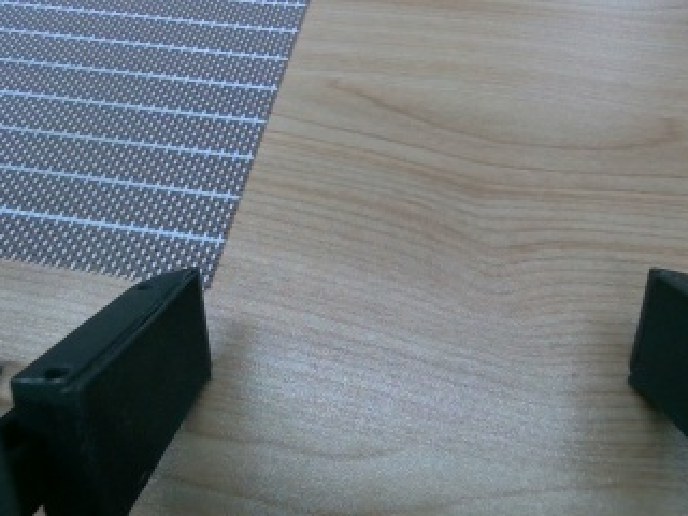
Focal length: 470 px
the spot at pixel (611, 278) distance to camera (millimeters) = 104
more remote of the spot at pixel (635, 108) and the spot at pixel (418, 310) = spot at pixel (635, 108)
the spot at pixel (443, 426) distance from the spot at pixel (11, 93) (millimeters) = 151
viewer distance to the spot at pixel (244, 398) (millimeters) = 98
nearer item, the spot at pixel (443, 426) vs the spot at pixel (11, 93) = spot at pixel (443, 426)
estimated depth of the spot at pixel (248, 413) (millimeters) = 97
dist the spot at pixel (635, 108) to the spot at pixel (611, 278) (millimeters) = 56
